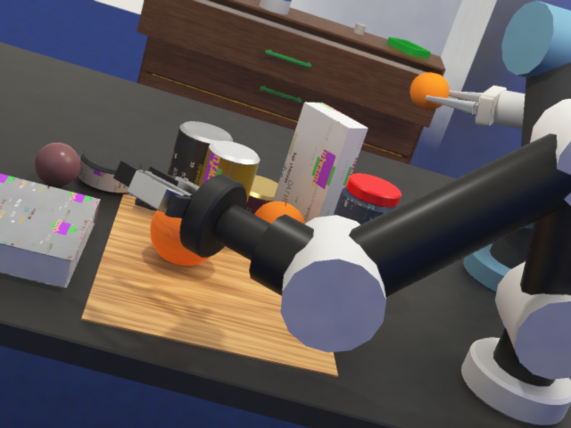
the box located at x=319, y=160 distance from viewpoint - 106 cm
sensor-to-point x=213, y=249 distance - 80 cm
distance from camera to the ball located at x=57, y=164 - 102 cm
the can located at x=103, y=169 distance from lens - 106 cm
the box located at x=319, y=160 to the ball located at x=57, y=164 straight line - 34 cm
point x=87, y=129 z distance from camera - 128 cm
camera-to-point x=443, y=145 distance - 274 cm
